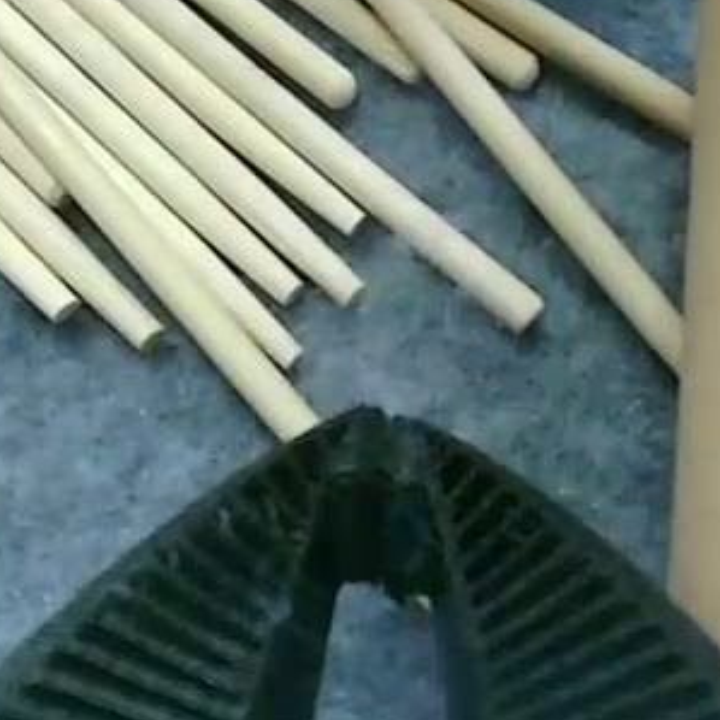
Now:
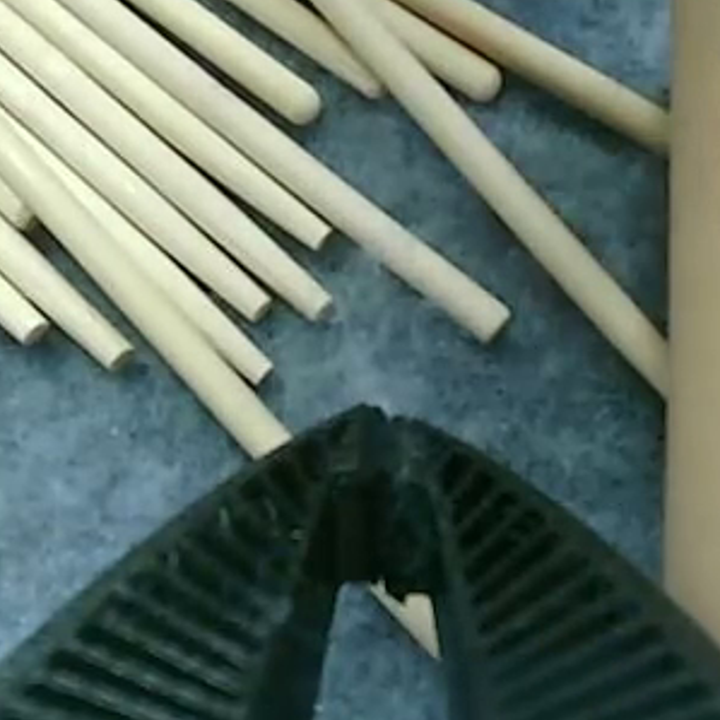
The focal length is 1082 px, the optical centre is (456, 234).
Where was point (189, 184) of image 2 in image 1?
[222, 165]
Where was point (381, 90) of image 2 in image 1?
[419, 76]
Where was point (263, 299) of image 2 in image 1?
[295, 283]
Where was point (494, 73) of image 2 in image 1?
[533, 61]
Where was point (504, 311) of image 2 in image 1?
[537, 302]
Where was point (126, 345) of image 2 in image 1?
[156, 326]
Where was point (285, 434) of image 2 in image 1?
[314, 419]
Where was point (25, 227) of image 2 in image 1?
[58, 205]
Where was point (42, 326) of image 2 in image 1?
[72, 304]
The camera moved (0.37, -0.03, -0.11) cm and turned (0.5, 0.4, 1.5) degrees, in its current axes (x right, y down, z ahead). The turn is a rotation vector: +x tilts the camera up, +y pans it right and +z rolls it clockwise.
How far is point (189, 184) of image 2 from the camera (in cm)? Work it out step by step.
In image 1: (222, 165)
Lens distortion: small
Corrected for the turn = (222, 165) rotated by (-0.5, -0.4, -1.5) degrees = (213, 181)
Disparity in x = 213 - 189 = 24 px
Pixels from centre = 213 - 456 = -243 px
Depth = (focal length * move right - pixels from centre * move ahead) / disparity = (1082 * 0.37 - (-243) * (-0.11)) / 24 = (400.34 - 26.73) / 24 = 373.61 / 24 = 15.6 cm
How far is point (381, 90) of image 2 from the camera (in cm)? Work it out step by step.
In image 1: (419, 76)
Lens distortion: small
Corrected for the turn = (419, 76) rotated by (-0.5, -0.4, -1.5) degrees = (407, 87)
Disparity in x = 407 - 381 = 26 px
Pixels from centre = 407 - 456 = -49 px
Depth = (focal length * move right - pixels from centre * move ahead) / disparity = (1082 * 0.37 - (-49) * (-0.11)) / 26 = (400.34 - 5.39) / 26 = 394.95 / 26 = 15.2 cm
